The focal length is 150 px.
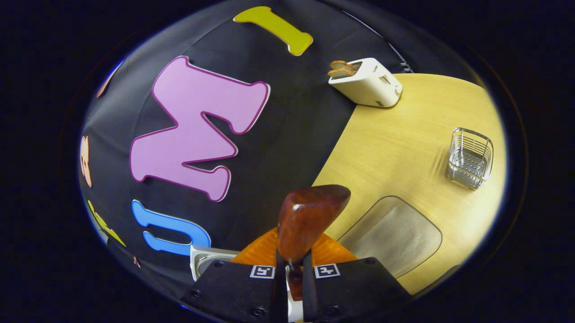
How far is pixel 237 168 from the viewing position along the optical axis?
0.395 meters

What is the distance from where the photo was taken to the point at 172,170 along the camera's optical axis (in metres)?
0.292

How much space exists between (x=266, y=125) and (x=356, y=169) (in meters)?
0.328

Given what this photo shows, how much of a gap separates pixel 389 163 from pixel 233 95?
468mm

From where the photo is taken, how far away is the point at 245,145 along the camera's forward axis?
1.243 ft

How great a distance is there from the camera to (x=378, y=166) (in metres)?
0.374

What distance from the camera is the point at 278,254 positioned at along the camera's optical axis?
0.285ft

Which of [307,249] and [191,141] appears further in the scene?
[191,141]

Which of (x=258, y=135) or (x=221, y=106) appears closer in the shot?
(x=221, y=106)

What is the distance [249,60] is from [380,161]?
1.630 feet

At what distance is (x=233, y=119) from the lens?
1.084 ft

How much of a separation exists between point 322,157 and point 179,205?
54.6 cm

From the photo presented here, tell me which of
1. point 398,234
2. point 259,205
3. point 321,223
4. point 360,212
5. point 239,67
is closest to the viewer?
point 321,223

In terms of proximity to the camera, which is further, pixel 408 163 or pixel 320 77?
pixel 320 77

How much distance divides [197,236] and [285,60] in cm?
70.9

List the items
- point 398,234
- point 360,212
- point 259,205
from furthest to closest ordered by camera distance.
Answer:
point 259,205, point 360,212, point 398,234

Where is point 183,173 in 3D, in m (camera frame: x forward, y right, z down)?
(0.312, -0.277, 0.022)

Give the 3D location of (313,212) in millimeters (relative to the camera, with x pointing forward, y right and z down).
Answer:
(72, 13, 28)

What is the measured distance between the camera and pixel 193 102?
10.30 inches

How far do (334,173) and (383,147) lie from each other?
0.218 m

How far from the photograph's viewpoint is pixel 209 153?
33.2 centimetres

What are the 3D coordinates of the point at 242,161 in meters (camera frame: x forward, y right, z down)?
(0.393, -0.130, -0.015)

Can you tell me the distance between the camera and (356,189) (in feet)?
1.366
